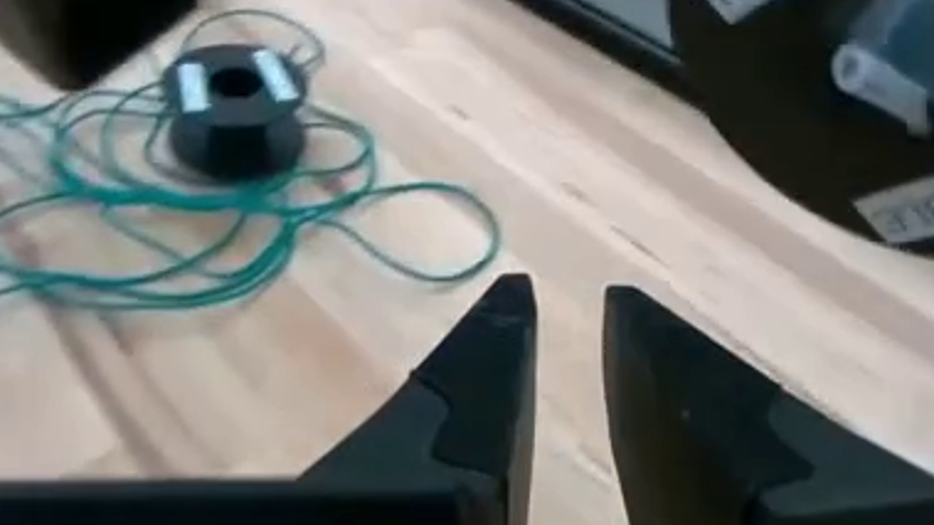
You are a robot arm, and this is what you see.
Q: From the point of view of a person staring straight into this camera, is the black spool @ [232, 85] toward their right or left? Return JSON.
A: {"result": "right"}
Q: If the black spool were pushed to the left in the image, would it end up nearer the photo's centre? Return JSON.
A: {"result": "no"}
